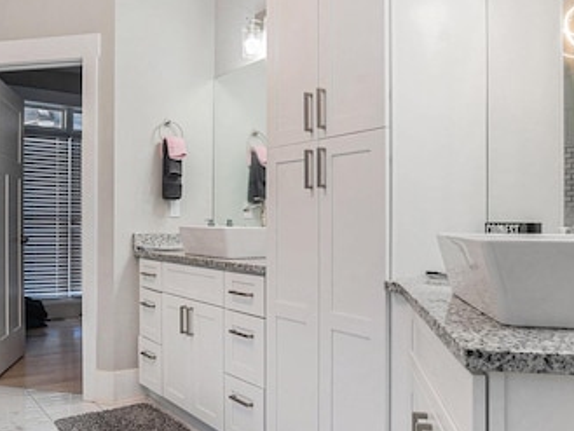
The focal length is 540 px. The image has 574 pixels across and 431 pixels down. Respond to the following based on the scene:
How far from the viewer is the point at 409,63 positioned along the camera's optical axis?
68.7 inches

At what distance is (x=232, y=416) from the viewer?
2291 mm

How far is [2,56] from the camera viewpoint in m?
3.04

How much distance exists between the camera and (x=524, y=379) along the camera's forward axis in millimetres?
791

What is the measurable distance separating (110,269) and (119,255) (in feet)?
0.31

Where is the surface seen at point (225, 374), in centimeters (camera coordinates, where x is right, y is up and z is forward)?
(-27, -70, 234)

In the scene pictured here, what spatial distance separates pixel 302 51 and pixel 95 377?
2171 mm

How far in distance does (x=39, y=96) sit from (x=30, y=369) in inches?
111

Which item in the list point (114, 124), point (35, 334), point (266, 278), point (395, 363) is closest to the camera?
point (395, 363)

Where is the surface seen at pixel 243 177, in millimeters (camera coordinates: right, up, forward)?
(-263, 220, 3108)

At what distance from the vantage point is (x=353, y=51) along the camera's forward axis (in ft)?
5.88

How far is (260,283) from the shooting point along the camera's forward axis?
7.07 ft

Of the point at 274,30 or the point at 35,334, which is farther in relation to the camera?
the point at 35,334

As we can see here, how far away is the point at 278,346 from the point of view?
2.06 meters

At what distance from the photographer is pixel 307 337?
1.93 m

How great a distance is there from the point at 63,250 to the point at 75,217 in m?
0.37

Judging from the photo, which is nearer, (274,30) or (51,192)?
(274,30)

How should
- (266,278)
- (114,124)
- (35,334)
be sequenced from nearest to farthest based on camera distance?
(266,278)
(114,124)
(35,334)

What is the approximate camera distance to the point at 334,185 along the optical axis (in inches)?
72.5

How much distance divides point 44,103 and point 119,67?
2.55m

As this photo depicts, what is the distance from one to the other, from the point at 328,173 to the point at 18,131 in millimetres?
2776

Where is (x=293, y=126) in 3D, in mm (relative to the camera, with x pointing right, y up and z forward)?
(17, 326, 2013)
